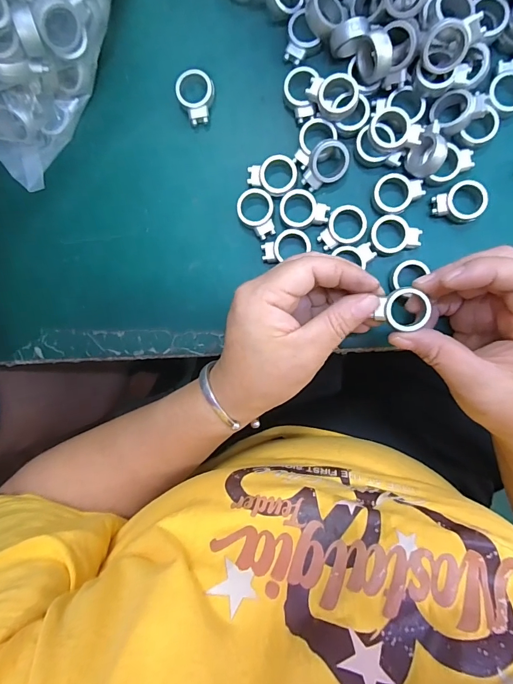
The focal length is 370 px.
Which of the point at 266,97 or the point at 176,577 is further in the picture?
the point at 266,97

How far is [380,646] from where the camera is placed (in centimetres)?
16.8

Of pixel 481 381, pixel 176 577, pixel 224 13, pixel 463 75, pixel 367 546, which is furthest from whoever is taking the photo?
pixel 224 13

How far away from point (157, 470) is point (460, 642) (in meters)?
0.18

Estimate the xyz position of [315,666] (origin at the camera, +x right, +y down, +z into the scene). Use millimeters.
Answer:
(23, 129, 149)

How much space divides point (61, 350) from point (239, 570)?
207mm

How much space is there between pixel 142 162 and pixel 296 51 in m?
0.13

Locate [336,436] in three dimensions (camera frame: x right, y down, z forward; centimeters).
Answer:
(7.1, 8.4, 33.2)

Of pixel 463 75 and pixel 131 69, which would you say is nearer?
pixel 463 75

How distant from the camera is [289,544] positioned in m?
0.20

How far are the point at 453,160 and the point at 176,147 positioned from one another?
19.0 centimetres

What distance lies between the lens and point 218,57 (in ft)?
0.87

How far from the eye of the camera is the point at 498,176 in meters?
0.25

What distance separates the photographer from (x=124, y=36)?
10.36 inches

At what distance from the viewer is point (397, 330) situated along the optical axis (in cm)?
22.2

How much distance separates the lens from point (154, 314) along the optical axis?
0.921ft

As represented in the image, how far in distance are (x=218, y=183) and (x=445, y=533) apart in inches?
10.12

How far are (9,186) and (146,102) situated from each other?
11.8 centimetres

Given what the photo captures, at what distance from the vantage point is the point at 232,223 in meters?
0.27

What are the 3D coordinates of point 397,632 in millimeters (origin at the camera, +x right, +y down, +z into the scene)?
(65, 133, 172)

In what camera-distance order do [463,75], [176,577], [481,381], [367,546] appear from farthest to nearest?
[463,75], [481,381], [367,546], [176,577]

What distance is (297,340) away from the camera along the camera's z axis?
0.692 feet

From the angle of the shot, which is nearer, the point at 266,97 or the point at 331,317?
the point at 331,317
